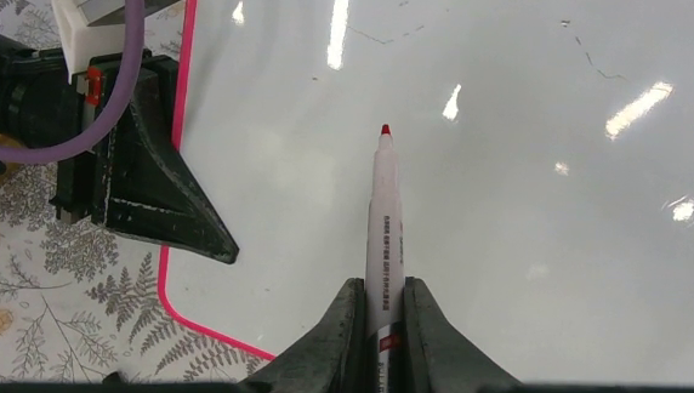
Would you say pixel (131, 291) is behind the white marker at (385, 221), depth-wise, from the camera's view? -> yes
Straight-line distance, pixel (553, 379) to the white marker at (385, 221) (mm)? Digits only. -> 228
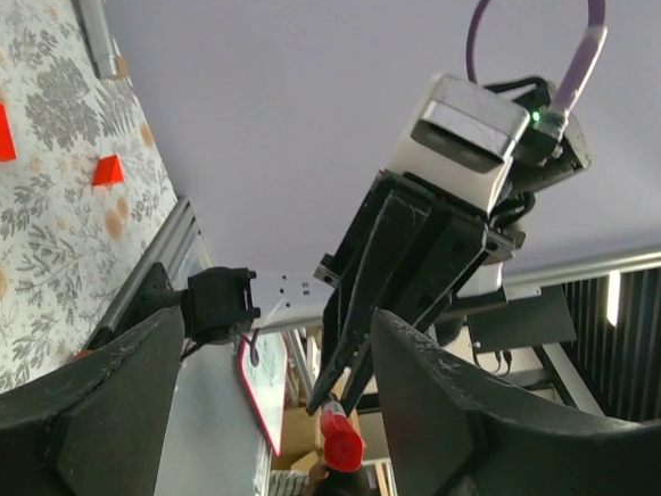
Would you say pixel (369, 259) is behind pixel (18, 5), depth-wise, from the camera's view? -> no
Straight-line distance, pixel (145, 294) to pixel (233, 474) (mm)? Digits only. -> 387
